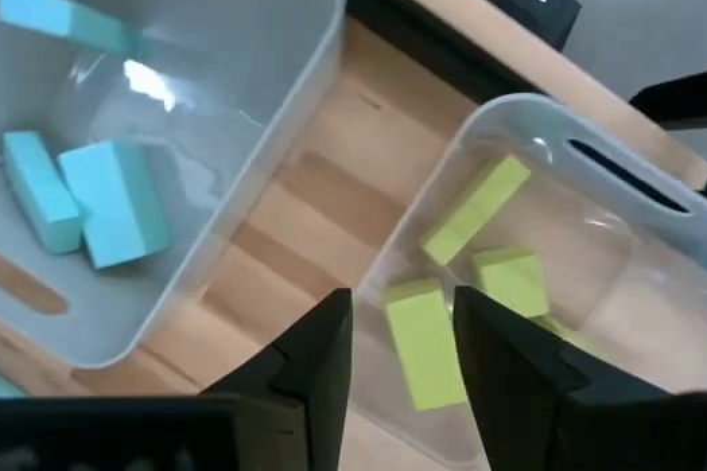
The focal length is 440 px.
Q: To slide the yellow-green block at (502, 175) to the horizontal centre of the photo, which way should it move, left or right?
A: left
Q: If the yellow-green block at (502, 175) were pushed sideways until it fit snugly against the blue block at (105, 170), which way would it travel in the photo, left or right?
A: left
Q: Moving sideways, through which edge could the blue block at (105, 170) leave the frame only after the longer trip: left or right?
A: right
